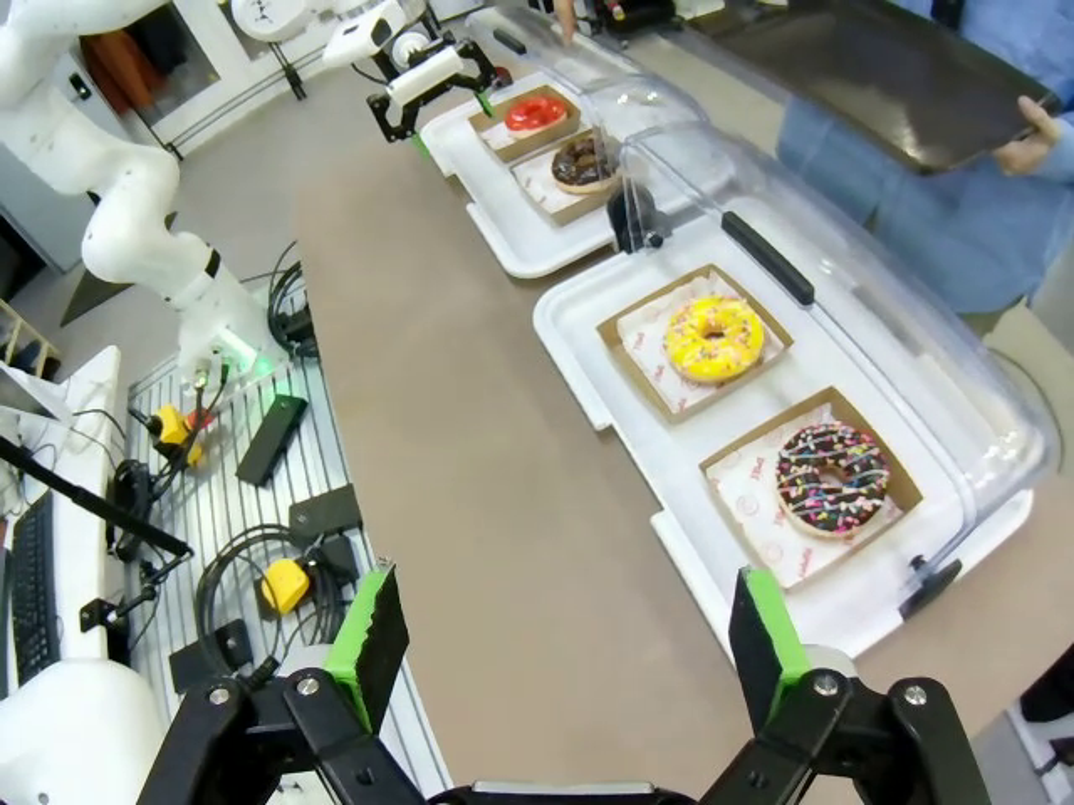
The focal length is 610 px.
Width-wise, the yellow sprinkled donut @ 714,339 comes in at 0.092 metres.
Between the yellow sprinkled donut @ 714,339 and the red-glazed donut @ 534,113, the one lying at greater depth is the red-glazed donut.
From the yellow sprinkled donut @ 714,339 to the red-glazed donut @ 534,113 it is 0.505 metres.
